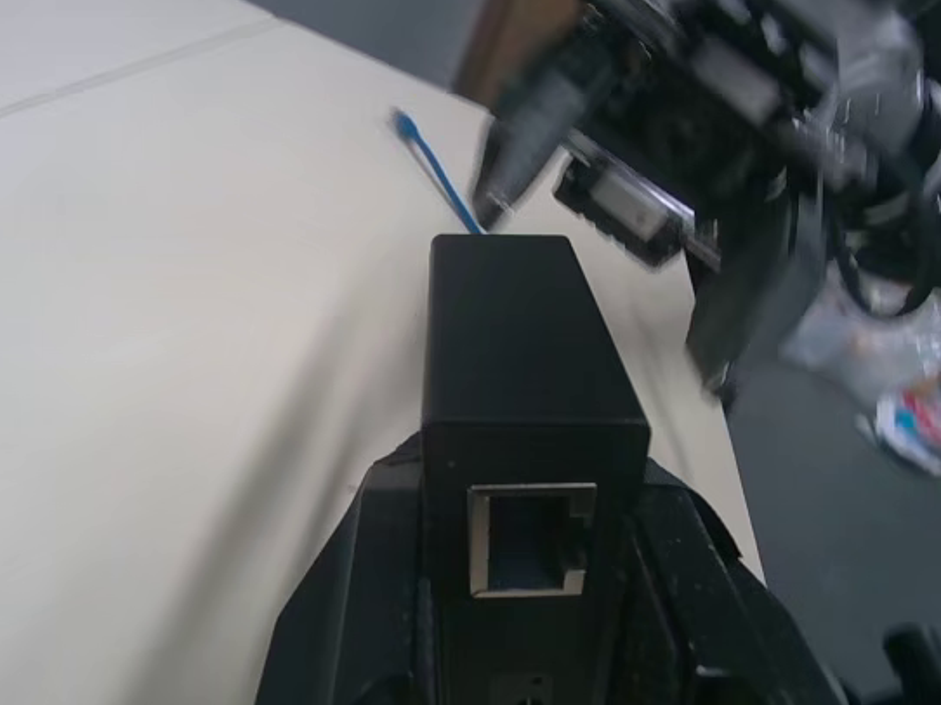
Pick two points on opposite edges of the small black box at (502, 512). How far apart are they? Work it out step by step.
Real span ≈ 2.0 cm
Opposite edges: (424, 512), (627, 512)
Span in the image = 627 - 424 = 203 px
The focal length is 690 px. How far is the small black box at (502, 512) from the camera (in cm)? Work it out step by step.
Distance = focal length × real span / span in the image = 690 × 2.0 / 203 = 6.8 cm
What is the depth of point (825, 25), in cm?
14.9
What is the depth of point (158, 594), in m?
0.175
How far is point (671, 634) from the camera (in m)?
0.061
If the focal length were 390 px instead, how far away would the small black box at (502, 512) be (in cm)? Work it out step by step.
Distance = focal length × real span / span in the image = 390 × 2.0 / 203 = 3.8 cm
